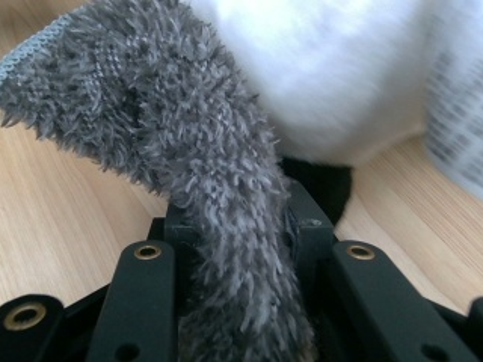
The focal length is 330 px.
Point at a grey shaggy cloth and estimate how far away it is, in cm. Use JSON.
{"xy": [119, 82], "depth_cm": 9.2}
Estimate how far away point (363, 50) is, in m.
0.101
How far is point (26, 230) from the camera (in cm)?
19.5
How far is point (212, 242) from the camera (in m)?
0.077
